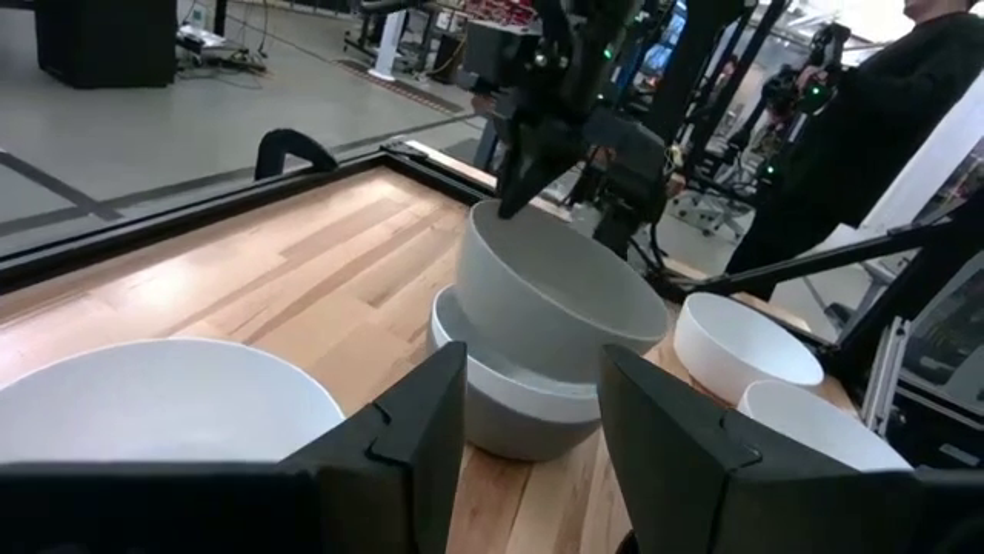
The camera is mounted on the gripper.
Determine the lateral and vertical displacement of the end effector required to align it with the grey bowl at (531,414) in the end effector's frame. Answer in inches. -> Right by 0.5 inches; down by 5.2 inches.
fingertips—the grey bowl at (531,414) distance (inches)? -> Approx. 8.5 inches.
